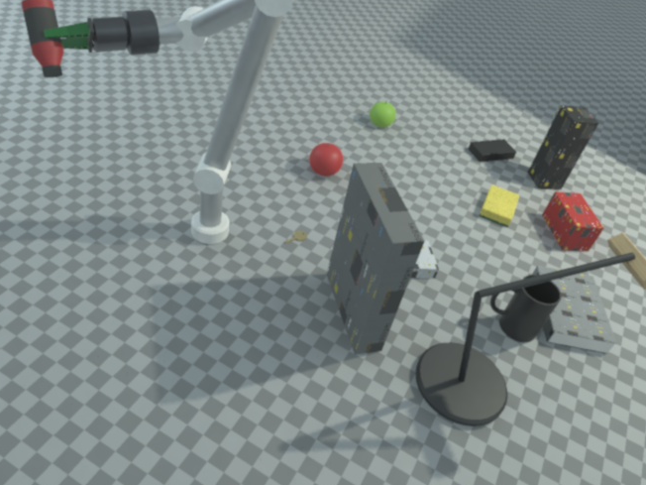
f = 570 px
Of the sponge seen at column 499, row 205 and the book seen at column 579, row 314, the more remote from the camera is the sponge.
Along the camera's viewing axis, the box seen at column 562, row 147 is 1.42 m out.
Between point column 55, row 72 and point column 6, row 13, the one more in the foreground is point column 55, row 72.
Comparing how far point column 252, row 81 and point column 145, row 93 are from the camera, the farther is point column 145, row 93.
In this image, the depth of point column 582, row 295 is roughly 1.20 m.
